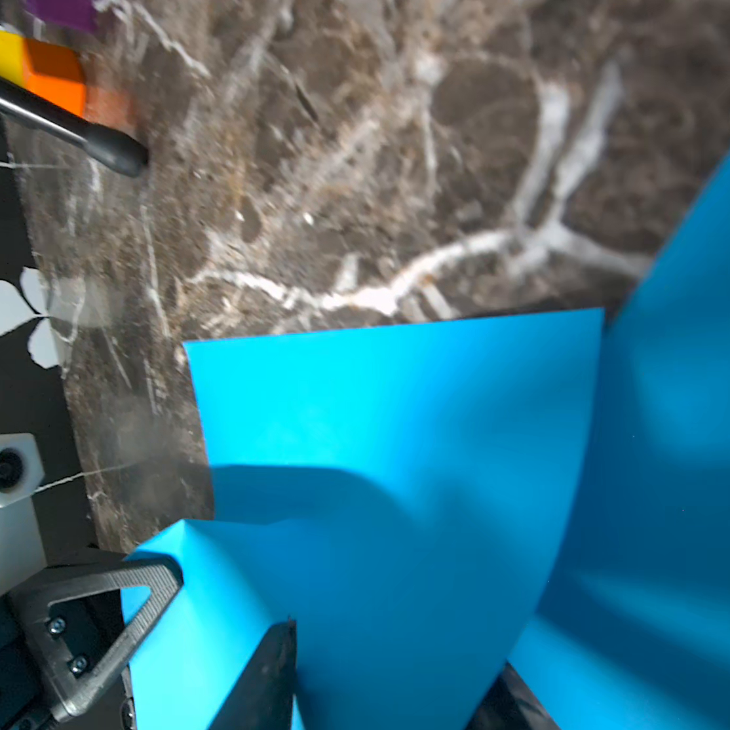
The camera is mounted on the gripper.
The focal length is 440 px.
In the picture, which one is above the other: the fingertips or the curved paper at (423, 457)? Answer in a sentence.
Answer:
The curved paper at (423, 457) appears above the fingertips in the picture.
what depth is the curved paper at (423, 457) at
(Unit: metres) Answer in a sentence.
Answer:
The curved paper at (423, 457) has a depth from the camera of 0.120 m.
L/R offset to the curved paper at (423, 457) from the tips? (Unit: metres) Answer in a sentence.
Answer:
The lateral move that lines the hand up with the curved paper at (423, 457) is 0.015 m right.
